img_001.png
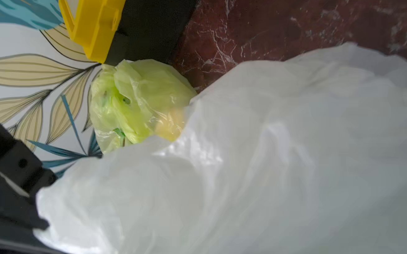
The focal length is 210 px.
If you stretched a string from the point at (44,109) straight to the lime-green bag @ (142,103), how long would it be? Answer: 35.4 centimetres
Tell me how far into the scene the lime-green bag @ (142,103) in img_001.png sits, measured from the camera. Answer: 30.3 centimetres
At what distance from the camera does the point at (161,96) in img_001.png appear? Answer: 30.9 centimetres
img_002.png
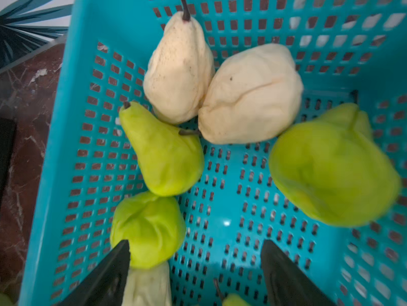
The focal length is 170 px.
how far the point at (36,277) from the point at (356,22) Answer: 28.5 centimetres
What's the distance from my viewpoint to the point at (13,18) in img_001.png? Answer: 39.0 centimetres
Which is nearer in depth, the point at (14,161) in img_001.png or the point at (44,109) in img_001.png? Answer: The point at (14,161) in img_001.png
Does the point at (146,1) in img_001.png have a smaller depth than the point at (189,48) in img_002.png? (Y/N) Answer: N
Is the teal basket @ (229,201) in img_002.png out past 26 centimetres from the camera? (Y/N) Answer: N
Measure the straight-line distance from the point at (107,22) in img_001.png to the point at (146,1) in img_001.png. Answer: 6.6 centimetres
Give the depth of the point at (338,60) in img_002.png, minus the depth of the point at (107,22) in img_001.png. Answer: -17.6 centimetres
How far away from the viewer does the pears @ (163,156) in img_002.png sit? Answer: 14.3 centimetres
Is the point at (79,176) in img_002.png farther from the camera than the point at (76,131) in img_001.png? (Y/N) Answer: N
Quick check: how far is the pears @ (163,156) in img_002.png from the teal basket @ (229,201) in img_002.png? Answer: 8.9 centimetres
